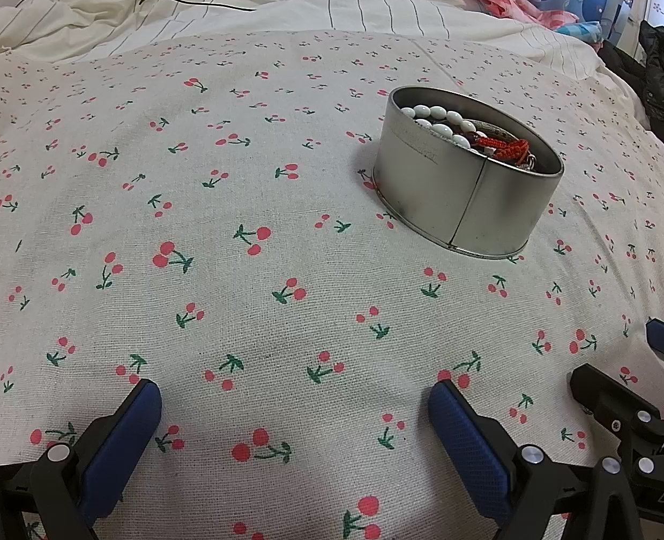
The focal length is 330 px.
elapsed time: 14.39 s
is the camera less than 200 mm away from the round silver tin at 467,199
Write 1 for yes and 0 for no.
1

Can you estimate how far the cherry-print cloth at 241,263 is from the round silver tin at 467,199? Measure in mm. Leave out the unit.
95

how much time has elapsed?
14.39 s

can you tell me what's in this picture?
a robot gripper with blue pads is over a cherry-print cloth, with an open silver tin holding white beads and something red-orange.

Tell me the distance between the camera and the cherry-print cloth at 241,263. Measure in mm. Leave out the unit.
123

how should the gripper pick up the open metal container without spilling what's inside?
grip it gently by its sides and keep it upright as you lift.

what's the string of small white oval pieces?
a string of white beads

